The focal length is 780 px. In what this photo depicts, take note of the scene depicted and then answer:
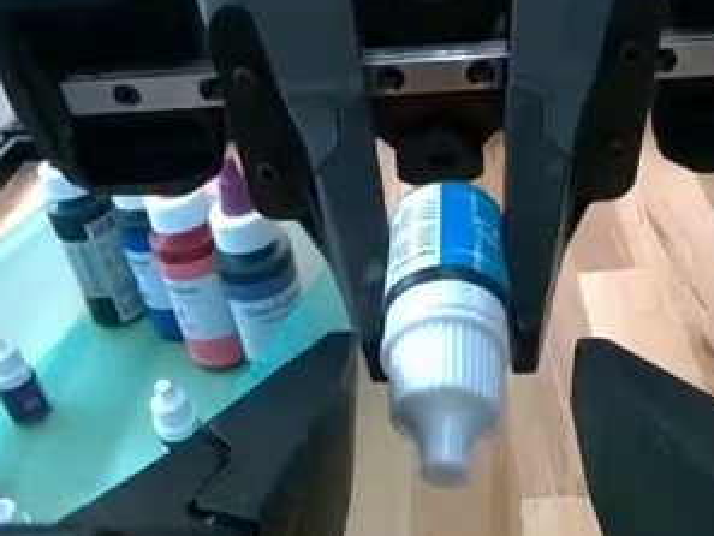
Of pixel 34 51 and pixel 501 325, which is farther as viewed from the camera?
pixel 34 51

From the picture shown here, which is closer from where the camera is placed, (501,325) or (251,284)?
(501,325)

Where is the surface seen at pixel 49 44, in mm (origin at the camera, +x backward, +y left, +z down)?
(-172, 67, -49)

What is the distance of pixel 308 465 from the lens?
7.2 cm

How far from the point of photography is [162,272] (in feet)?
1.238

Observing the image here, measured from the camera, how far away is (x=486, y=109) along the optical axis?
7.23 inches

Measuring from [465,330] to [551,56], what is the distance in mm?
66

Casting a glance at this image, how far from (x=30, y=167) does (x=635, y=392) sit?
2.109 ft

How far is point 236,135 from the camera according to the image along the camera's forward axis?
16.8 cm

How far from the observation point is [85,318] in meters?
0.462

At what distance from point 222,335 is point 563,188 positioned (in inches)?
11.26

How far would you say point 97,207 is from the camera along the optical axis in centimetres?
41.1

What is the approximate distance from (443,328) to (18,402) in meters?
0.332

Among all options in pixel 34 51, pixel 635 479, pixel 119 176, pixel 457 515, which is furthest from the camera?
pixel 457 515

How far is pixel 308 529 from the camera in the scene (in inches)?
2.85

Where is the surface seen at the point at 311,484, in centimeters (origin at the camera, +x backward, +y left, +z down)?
(-7.2, 0.4, 2.0)

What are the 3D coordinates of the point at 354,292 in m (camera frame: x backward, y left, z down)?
(-0.119, 0.000, 0.004)

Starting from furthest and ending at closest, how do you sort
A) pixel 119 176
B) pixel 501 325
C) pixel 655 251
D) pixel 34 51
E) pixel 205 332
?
pixel 655 251
pixel 205 332
pixel 119 176
pixel 34 51
pixel 501 325

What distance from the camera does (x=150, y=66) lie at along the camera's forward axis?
0.584 ft

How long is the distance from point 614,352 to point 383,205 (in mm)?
47

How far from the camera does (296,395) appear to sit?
0.084 m

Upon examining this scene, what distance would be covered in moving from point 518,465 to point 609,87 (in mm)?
210

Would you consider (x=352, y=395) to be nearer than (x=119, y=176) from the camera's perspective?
Yes
